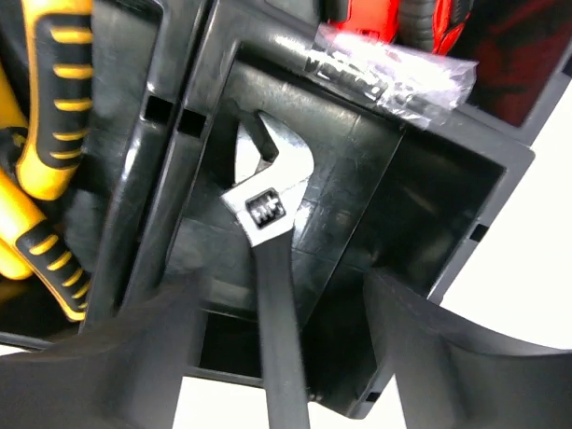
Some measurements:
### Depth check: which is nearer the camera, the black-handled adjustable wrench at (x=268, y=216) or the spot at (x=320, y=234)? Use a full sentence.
Comparing the black-handled adjustable wrench at (x=268, y=216) and the spot at (x=320, y=234), the smaller distance from the camera belongs to the black-handled adjustable wrench at (x=268, y=216).

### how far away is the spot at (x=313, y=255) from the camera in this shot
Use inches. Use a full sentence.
Looking through the camera, the spot at (x=313, y=255) is about 8.6 inches away.

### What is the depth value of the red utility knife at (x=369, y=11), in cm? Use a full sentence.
In this image, the depth of the red utility knife at (x=369, y=11) is roughly 15.5 centimetres.

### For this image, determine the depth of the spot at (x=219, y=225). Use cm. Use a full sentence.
From the viewpoint of this photo, the spot at (x=219, y=225) is 20.1 centimetres away.

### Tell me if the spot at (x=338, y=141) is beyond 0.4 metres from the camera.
nope

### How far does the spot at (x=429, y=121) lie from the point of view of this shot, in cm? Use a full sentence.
Seen from the camera, the spot at (x=429, y=121) lies at a depth of 11.5 centimetres.

